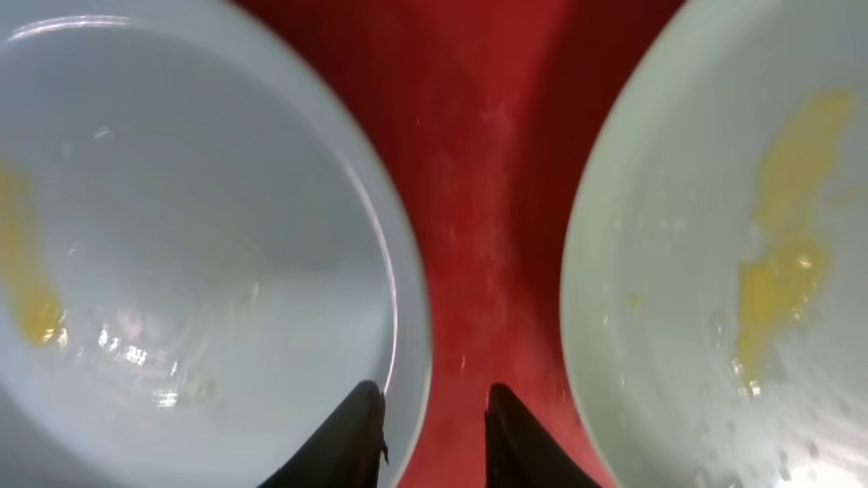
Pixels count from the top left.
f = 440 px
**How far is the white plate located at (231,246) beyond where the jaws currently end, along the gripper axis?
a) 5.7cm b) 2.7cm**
b

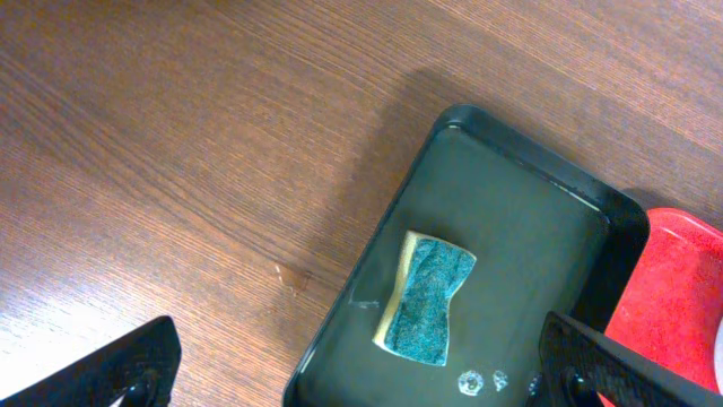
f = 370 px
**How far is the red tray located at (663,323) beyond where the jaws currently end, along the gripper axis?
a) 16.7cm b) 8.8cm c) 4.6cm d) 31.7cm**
a

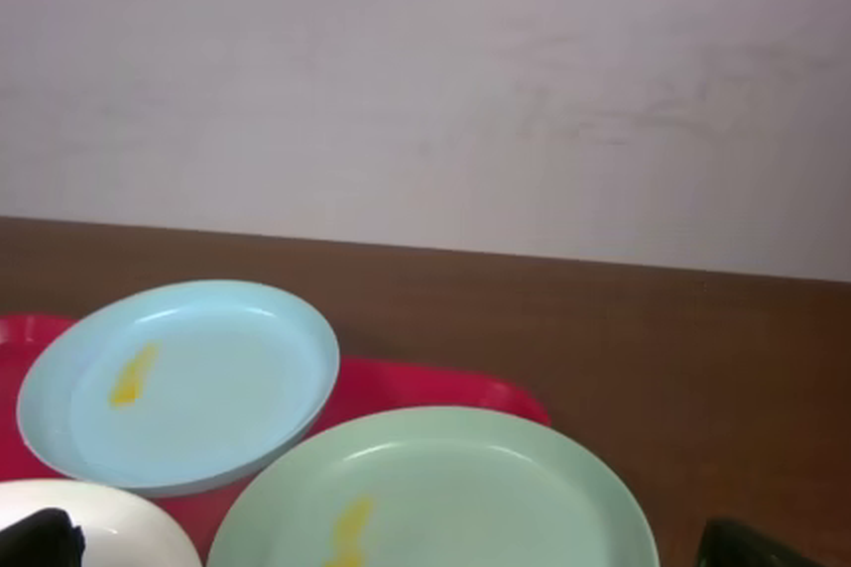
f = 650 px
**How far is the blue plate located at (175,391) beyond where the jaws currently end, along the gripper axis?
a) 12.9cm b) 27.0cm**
b

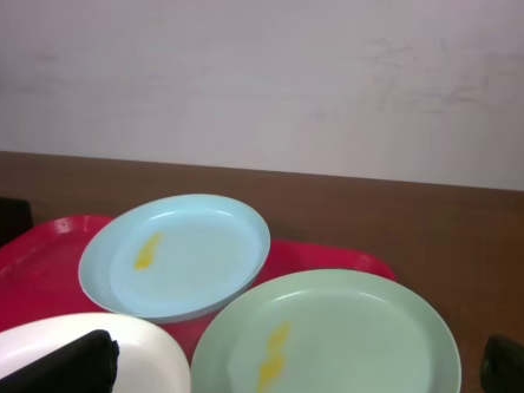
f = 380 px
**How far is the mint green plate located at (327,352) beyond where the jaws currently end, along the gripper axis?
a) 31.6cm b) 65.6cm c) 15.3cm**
c

